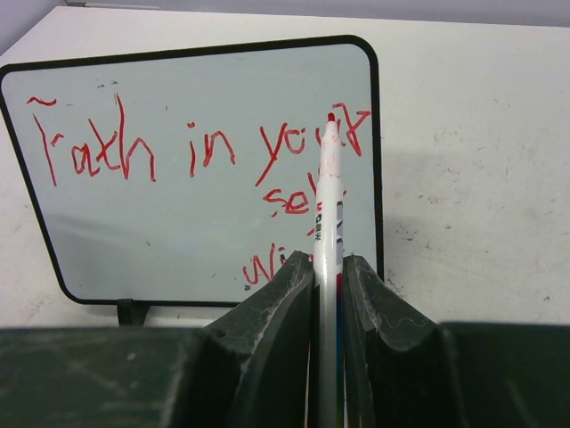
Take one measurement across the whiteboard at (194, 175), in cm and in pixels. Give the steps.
Physical size ~ 20.8 cm
Edge pixels: (184, 50), (206, 303)
Apparent size = sqrt((206 - 184)**2 + (303 - 50)**2) = 254 px
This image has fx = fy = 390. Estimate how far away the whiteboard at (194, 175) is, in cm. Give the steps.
Distance = focal length * physical size / apparent size = 390 * 20.8 / 254 = 31.9 cm
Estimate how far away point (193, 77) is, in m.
0.279
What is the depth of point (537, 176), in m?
0.407
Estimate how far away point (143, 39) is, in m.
0.653
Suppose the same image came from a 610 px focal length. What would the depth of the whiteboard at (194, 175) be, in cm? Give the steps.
Distance = focal length * physical size / apparent size = 610 * 20.8 / 254 = 50.0 cm
